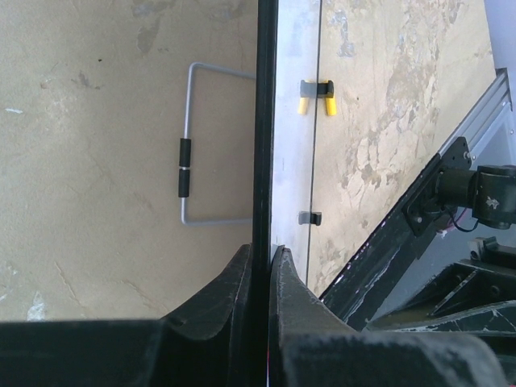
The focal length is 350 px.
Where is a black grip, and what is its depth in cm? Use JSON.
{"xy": [183, 175], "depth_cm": 33.2}
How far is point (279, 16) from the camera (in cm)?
10.2
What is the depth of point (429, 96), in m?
0.553
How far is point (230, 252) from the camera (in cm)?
37.9
